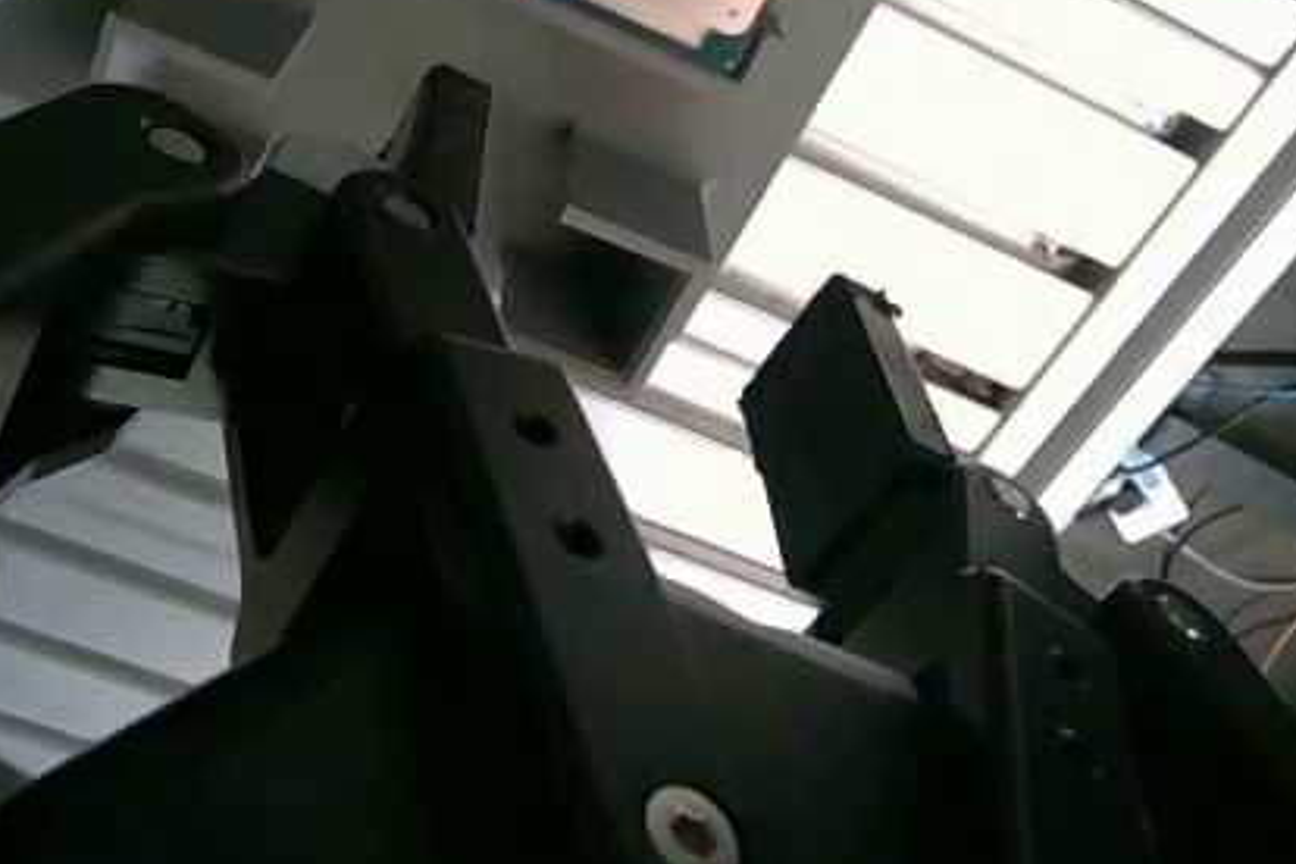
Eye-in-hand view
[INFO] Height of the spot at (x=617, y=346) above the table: 3.3 centimetres
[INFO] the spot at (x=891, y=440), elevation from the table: 16.0 centimetres
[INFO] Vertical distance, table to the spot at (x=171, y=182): 17.1 centimetres
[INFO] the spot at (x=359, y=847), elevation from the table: 22.2 centimetres
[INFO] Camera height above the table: 26.2 centimetres
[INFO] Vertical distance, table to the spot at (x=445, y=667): 20.8 centimetres
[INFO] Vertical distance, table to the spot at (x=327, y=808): 22.0 centimetres
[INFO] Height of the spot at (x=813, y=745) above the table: 20.7 centimetres
